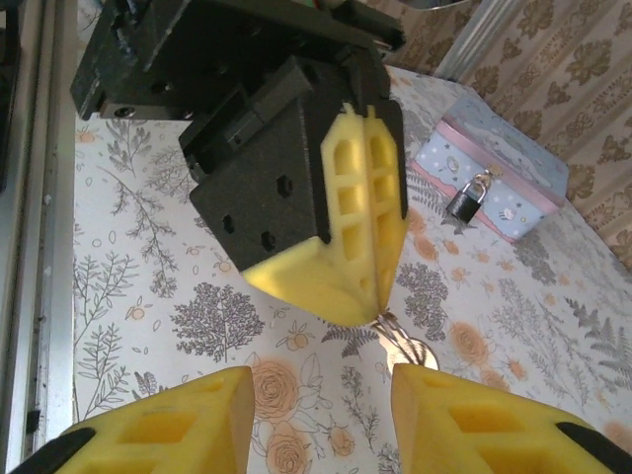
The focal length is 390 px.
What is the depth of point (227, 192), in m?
0.12
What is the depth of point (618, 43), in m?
0.59
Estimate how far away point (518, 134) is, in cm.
52.1
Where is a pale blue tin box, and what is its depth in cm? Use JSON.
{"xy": [514, 163], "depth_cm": 46.0}
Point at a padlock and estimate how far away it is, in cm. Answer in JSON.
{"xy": [465, 197], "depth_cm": 46.3}
